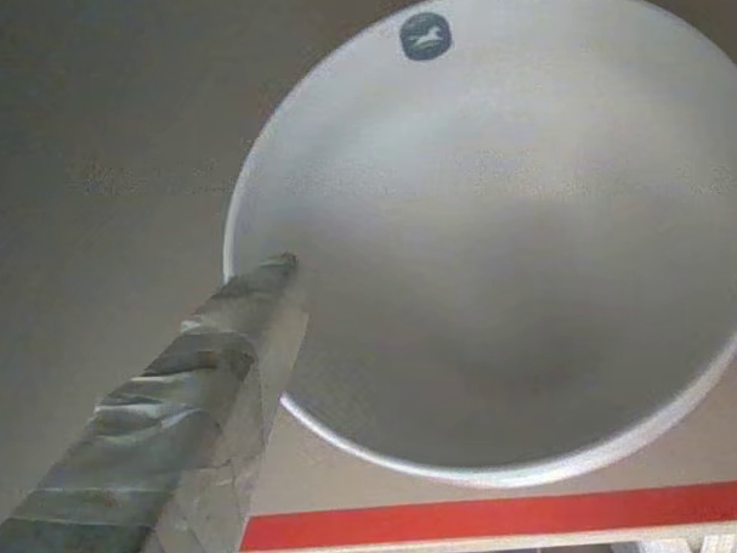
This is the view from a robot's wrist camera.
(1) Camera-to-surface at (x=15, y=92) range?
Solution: 13.1 inches
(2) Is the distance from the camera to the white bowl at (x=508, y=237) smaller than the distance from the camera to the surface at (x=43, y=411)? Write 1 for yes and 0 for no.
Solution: 1
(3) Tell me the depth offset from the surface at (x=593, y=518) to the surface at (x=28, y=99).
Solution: 5.7 inches
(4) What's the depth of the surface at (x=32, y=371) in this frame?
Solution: 10.6 inches
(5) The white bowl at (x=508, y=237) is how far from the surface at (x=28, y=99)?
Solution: 8.0 inches
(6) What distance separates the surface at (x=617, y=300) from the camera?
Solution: 7.7 inches
